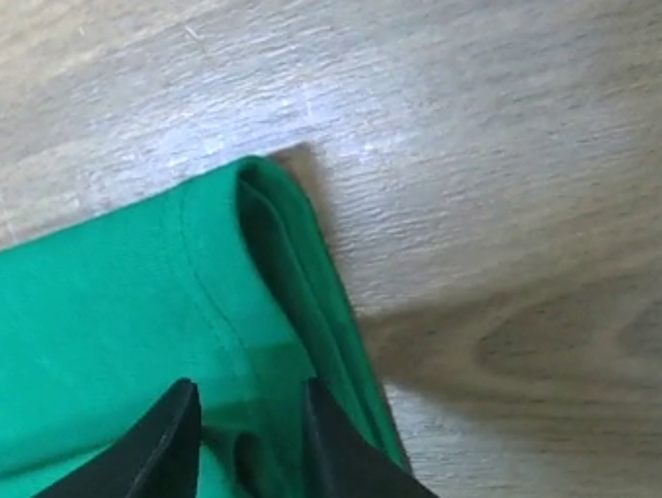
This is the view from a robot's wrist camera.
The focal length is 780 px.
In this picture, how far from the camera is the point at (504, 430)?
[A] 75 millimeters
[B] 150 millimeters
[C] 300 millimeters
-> [B] 150 millimeters
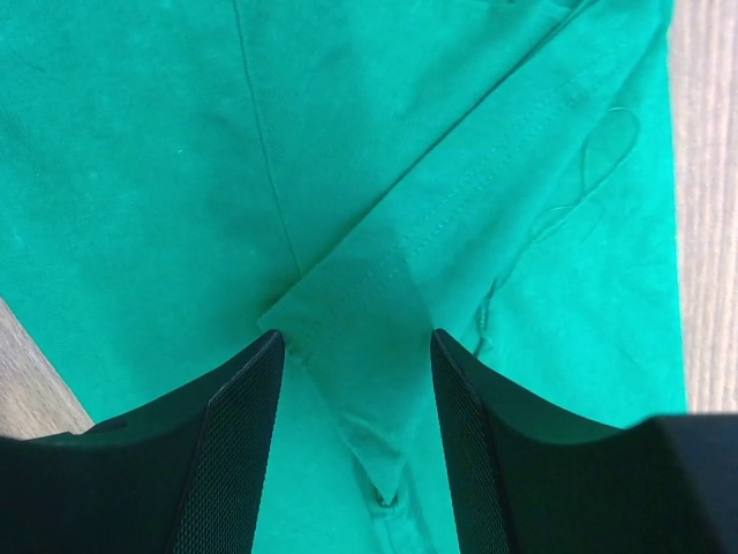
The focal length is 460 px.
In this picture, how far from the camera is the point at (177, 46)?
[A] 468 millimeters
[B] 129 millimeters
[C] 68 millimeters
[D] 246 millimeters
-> [B] 129 millimeters
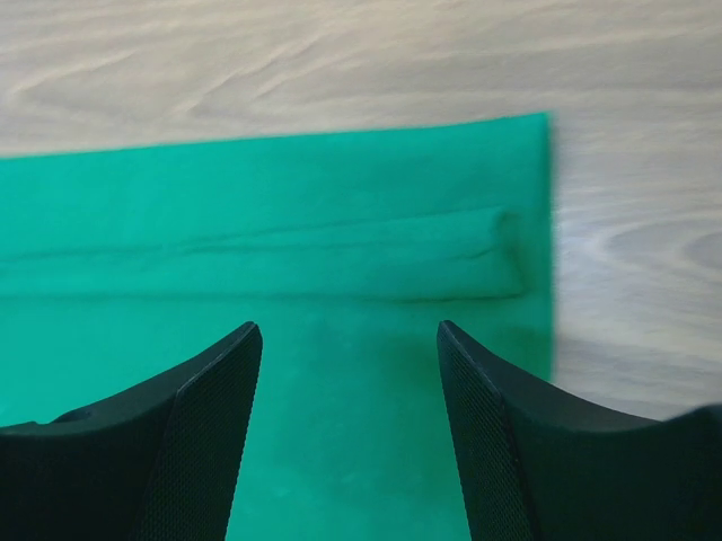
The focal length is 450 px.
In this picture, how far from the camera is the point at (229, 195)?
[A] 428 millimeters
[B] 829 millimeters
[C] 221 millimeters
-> [C] 221 millimeters
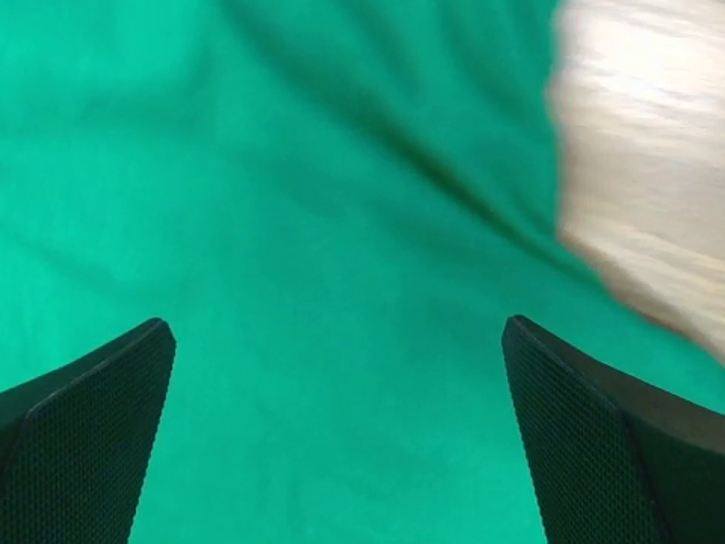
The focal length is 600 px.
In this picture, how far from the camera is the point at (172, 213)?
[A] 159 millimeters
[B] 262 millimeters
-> [B] 262 millimeters
